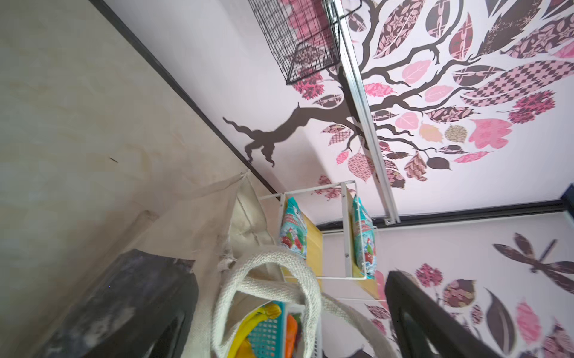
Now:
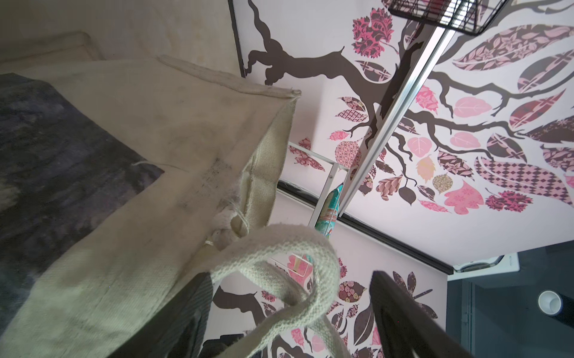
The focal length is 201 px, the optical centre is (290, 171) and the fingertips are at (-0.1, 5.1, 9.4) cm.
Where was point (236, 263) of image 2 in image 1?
[230, 286]
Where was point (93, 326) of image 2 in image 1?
out of view
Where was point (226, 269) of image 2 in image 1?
[227, 292]
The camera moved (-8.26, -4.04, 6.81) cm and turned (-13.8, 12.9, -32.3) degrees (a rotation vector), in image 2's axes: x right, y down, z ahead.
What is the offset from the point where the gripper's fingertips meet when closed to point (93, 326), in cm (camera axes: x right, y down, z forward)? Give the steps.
In image 1: out of view, so can't triangulate
Depth by eye ≈ 11.0 cm
Right of the camera ≈ -10.8 cm
Down from the camera ≈ 8.0 cm
From the fingertips = (right, down, depth) − fingertips = (-10.8, 8.0, 11.0) − (-0.1, 5.1, 9.4) = (-10.7, 2.9, 1.6) cm
Would the fingertips close on that exact spot? no
